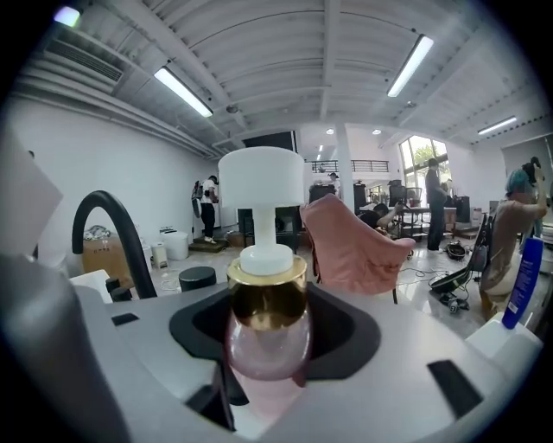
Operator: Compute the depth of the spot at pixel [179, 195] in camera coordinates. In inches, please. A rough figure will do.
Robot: The camera is 107 inches from the spot at pixel [179, 195].
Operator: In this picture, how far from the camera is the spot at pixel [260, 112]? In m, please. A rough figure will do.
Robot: Roughly 2.28 metres from the viewpoint.
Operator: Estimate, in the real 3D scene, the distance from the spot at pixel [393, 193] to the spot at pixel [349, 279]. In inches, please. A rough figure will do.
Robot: I get 128 inches.
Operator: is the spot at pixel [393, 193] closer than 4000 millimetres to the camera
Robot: yes
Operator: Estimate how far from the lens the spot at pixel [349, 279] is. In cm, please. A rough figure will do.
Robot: Looks like 64 centimetres.
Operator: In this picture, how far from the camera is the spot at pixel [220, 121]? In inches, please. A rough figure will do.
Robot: Close to 94 inches.
